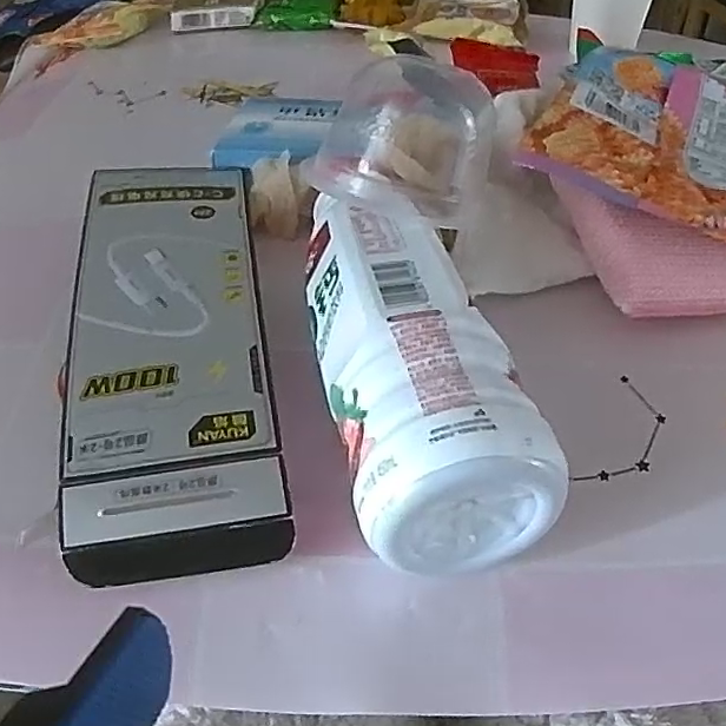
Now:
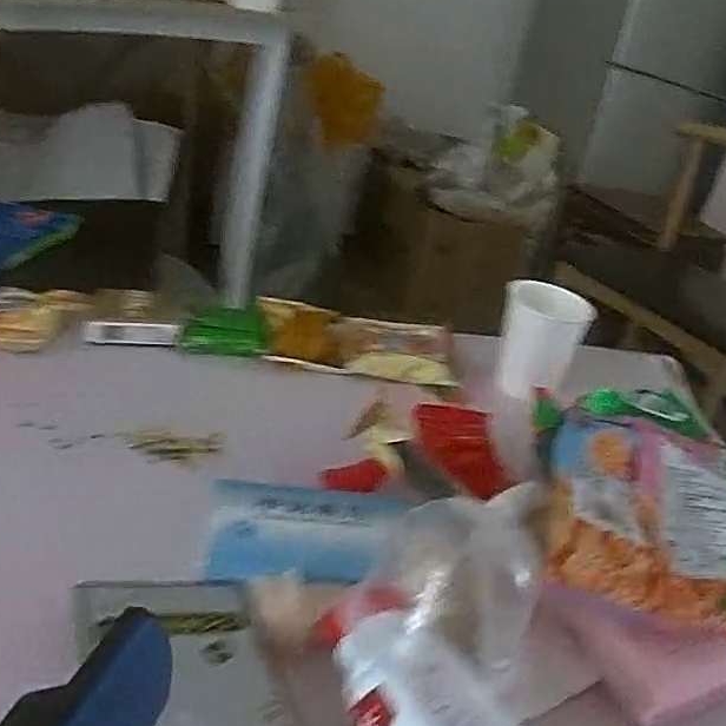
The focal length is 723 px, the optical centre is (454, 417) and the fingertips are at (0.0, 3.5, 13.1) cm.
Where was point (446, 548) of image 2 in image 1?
[395, 93]
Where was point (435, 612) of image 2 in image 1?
[379, 148]
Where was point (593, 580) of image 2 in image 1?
[577, 155]
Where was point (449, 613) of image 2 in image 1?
[393, 149]
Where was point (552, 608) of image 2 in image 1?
[545, 197]
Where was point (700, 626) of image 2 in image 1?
[699, 221]
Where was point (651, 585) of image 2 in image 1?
[647, 174]
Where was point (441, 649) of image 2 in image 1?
[389, 189]
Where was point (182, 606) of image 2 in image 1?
[182, 182]
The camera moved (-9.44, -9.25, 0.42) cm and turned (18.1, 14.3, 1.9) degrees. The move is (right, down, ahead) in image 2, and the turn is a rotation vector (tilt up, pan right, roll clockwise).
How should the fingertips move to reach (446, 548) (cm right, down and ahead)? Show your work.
Same point in image 1: (395, 93)
Lens distortion: large, but it mostly cancels out here
With the camera's turn undone = (395, 93) rotated by (-18.1, -14.3, -1.9) degrees = (211, 337)
Disparity in x = 211 - 446 = -235 px
Pixels from centre = 211 - 454 = -243 px
Depth = (focal length × move right - pixels from centre × move ahead) / disparity = (723 × (-9.44) - (-243) × 0.42) / (-235) = (-6825.12 - (-102.06)) / (-235) = -6723.06 / (-235) = 28.6 cm
Right of the camera = (x - centre x) × depth / focal length = (446 - 454) × 28.6 / 723 = -0.3 cm
Down from the camera = (y - centre y) × depth / focal length = (548 - 417) × 28.6 / 723 = 5.2 cm
From the fingertips = (right, down, depth) - fingertips = (-0.3, 5.2, 28.6) - (0.0, 3.5, 13.1) = (-0.3, 1.7, 15.5) cm
Between the fingers? no
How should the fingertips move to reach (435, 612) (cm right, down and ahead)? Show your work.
Same point in image 1: (379, 148)
Lens distortion: large, but it mostly cancels out here
With the camera's turn undone = (379, 148) rotated by (-18.1, -14.3, -1.9) degrees = (192, 386)
Disparity in x = 192 - 435 = -243 px
Pixels from centre = 192 - 454 = -262 px
Depth = (focal length × move right - pixels from centre × move ahead) / disparity = (723 × (-9.44) - (-262) × 0.42) / (-243) = (-6825.12 - (-110.04)) / (-243) = -6715.08 / (-243) = 27.6 cm
Right of the camera ≈ -0.8 cm
Down from the camera ≈ 7.7 cm
From the fingertips = (right, down, depth) - fingertips = (-0.8, 7.7, 27.6) - (0.0, 3.5, 13.1) = (-0.8, 4.2, 14.5) cm
Between the fingers? no
